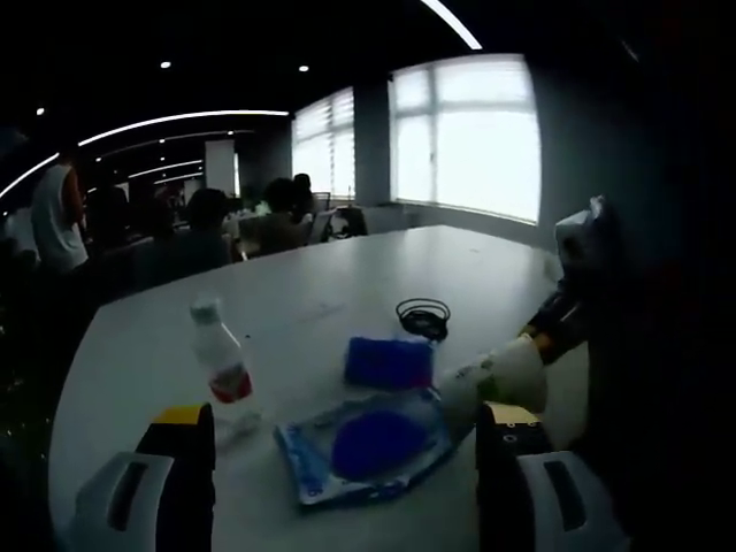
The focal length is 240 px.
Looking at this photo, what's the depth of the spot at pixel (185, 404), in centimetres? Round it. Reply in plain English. The spot at pixel (185, 404) lies at roughly 29 cm from the camera.
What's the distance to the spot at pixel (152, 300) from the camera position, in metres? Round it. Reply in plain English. Along the camera's viewing axis, the spot at pixel (152, 300) is 0.64 m out.
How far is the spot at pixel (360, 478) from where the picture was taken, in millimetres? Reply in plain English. The spot at pixel (360, 478) is at a depth of 206 mm.
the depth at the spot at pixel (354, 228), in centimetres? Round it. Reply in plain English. Along the camera's viewing axis, the spot at pixel (354, 228) is 184 cm out.
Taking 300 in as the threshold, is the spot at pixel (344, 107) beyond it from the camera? nope
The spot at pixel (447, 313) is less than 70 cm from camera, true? yep
